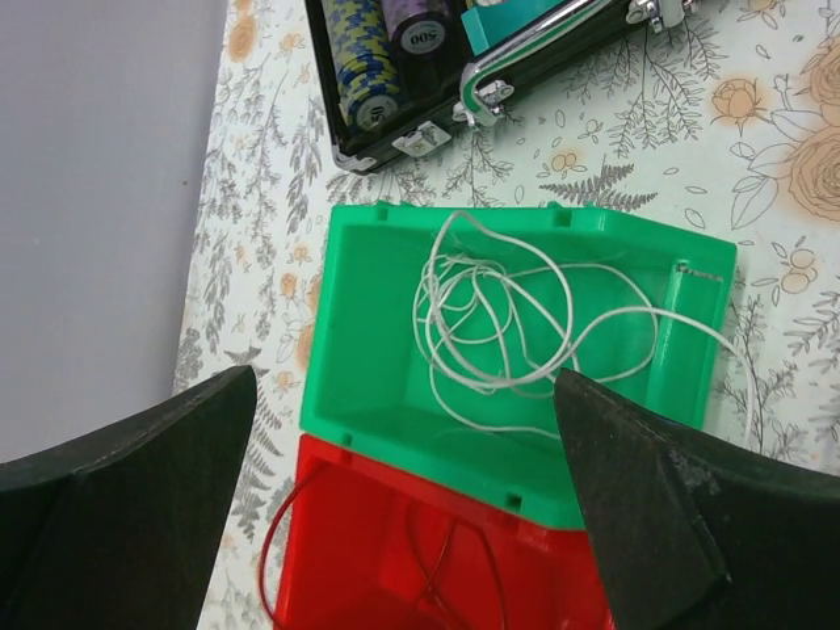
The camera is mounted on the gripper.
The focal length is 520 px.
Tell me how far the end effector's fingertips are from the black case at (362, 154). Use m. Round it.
0.21 m
